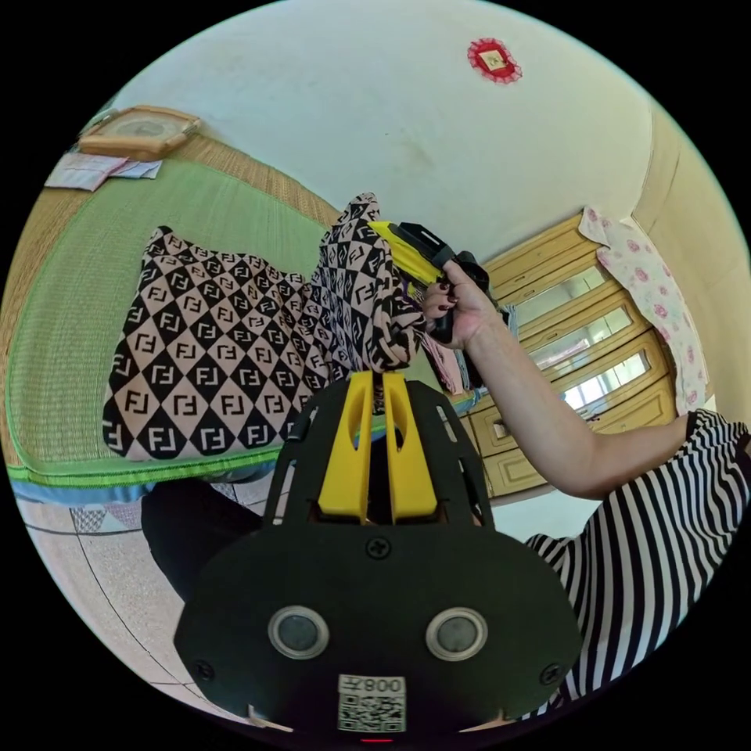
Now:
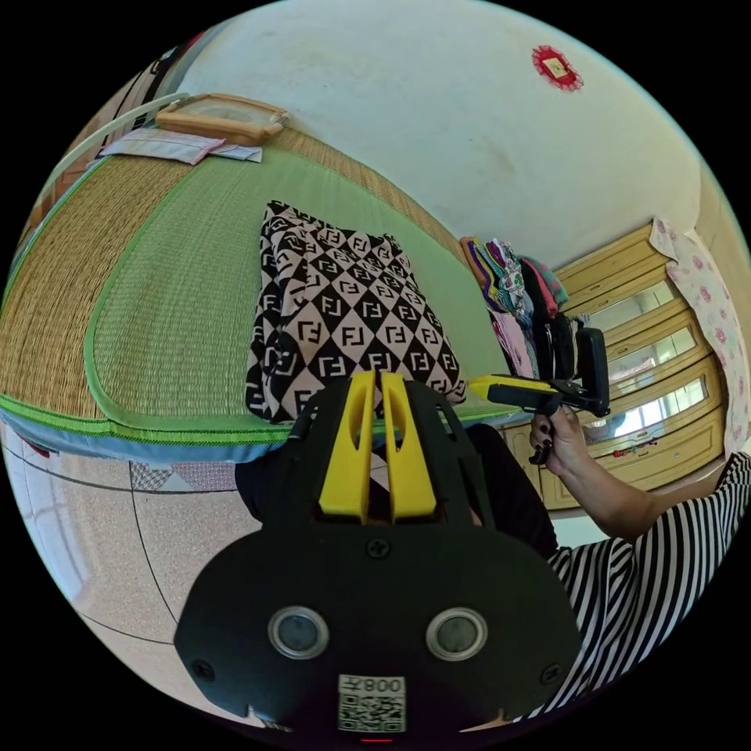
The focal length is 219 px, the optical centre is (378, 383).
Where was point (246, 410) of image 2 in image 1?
[112, 452]
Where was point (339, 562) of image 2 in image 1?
on the gripper
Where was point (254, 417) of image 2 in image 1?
[120, 459]
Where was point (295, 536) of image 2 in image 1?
on the gripper
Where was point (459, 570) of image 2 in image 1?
on the gripper
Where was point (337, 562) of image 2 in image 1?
on the gripper
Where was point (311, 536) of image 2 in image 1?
on the gripper
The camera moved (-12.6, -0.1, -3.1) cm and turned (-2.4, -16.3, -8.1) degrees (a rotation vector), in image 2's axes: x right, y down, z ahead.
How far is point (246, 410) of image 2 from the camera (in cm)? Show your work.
Same point in image 1: (112, 452)
Lens distortion: too large to triangulate
Depth ~ 27.5 cm
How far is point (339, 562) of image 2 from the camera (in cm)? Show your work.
Same point in image 1: it moves with the camera, so can't triangulate
Depth ~ 4.4 cm
